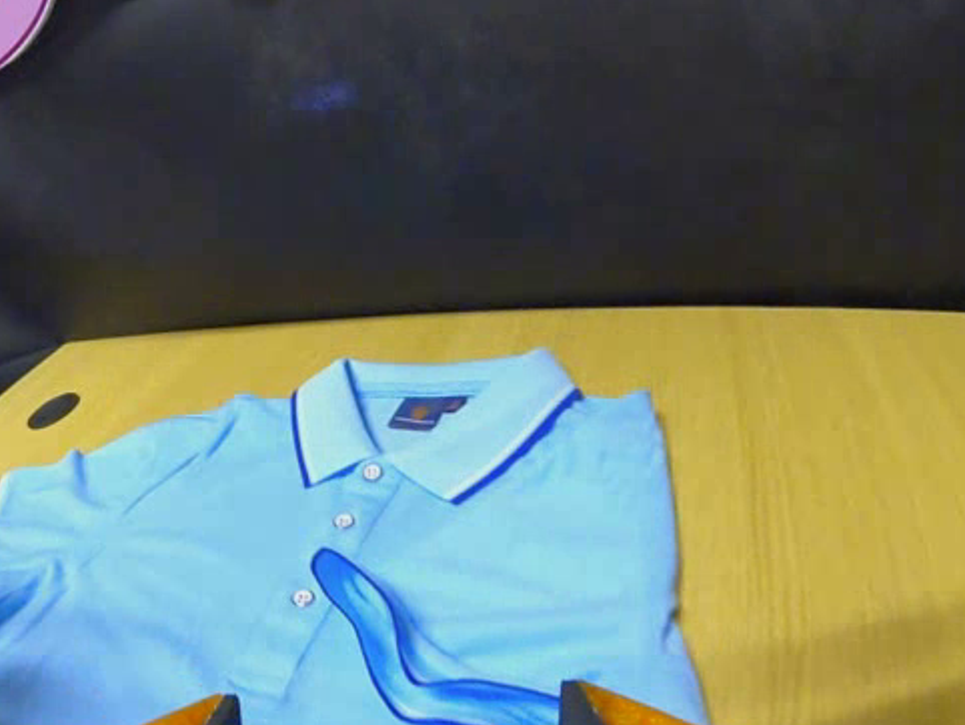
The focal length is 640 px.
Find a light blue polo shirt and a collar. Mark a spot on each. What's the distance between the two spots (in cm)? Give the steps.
Light blue polo shirt: at (345, 581), depth ≈ 24.0 cm
Collar: at (523, 387), depth ≈ 35.2 cm
Gap in the image plane ≈ 13.0 cm
Depth gap = 35.2 − 24.0 = 11.2 cm
Straight-line distance = √(gap in the image plane² + depth gap²) = √(13.0² + 11.2²) = 17.2 cm
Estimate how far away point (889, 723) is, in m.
0.14
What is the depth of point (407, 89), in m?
0.35
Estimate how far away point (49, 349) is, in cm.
61.7
